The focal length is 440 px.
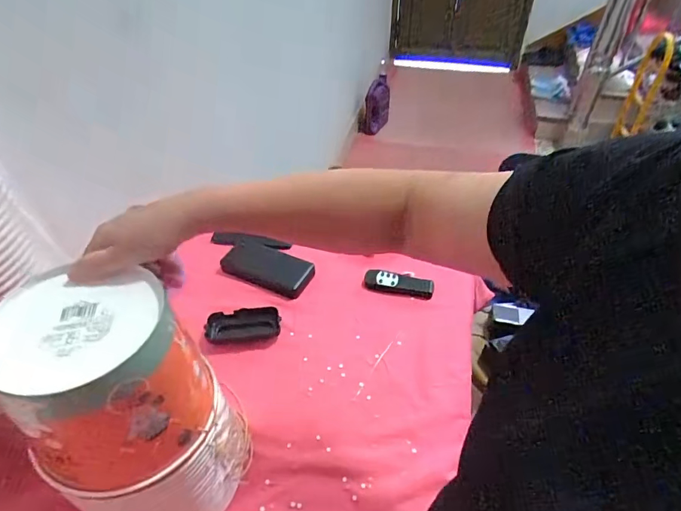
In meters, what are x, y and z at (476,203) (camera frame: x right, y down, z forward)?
(0.122, -0.047, 0.393)

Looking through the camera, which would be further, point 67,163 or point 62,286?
point 67,163

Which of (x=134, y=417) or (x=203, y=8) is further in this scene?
(x=134, y=417)

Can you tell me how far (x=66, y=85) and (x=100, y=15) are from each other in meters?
0.110

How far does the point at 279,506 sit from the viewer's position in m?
0.502

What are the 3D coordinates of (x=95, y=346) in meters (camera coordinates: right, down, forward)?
(-0.182, 0.067, 0.328)

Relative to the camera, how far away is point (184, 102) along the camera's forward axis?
37.1 centimetres

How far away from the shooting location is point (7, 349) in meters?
0.314

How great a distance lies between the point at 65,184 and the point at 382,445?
0.489 meters

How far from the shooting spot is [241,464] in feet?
1.692

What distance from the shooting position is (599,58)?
6.759 ft

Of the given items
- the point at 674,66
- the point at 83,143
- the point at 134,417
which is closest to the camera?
the point at 134,417

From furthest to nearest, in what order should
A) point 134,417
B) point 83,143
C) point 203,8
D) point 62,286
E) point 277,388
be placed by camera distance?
1. point 277,388
2. point 83,143
3. point 62,286
4. point 134,417
5. point 203,8

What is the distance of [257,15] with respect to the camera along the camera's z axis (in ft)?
0.735

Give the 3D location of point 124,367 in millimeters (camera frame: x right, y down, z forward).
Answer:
(-153, 79, 311)

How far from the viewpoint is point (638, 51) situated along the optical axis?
2128 mm

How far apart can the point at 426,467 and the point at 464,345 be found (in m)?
0.182

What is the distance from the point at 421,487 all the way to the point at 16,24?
603mm

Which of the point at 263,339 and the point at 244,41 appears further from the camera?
the point at 263,339

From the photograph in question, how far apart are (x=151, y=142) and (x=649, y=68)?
88.14 inches

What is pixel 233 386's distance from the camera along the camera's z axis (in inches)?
23.84

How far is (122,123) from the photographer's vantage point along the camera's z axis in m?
0.425

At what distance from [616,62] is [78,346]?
100.85 inches
